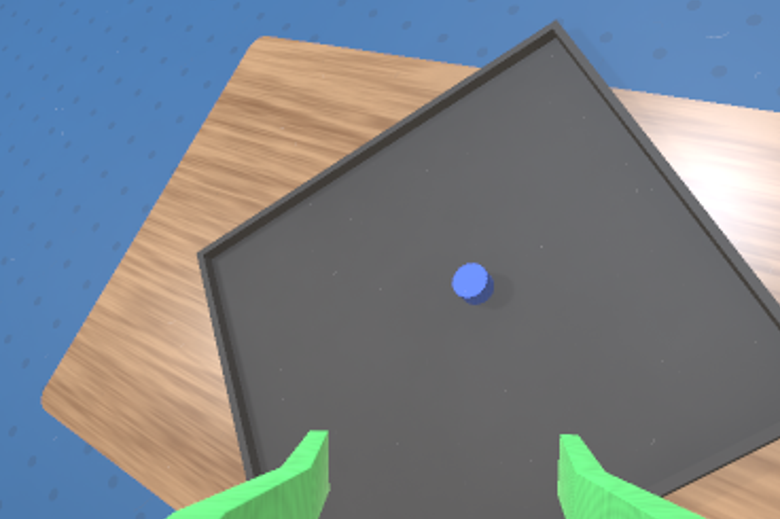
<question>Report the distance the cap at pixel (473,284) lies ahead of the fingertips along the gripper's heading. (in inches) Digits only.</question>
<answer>7.5</answer>
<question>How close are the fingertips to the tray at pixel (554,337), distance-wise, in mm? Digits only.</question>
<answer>180</answer>
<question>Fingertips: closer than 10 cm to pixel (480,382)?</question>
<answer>no</answer>
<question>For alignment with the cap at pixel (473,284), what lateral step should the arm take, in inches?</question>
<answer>right: 0.6</answer>
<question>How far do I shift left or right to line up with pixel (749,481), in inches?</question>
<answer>right: 5.2</answer>
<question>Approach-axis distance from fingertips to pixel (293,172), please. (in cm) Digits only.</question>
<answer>31.1</answer>
